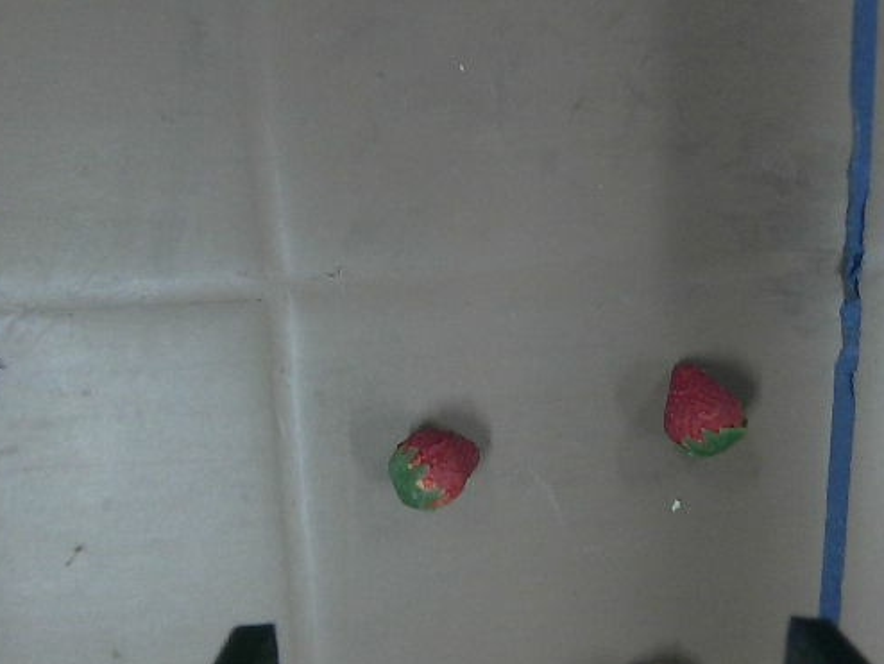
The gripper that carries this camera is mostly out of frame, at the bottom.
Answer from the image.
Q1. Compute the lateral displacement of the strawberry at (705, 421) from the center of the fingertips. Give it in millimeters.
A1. 80 right

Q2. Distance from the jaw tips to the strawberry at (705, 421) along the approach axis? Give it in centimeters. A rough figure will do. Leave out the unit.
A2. 17

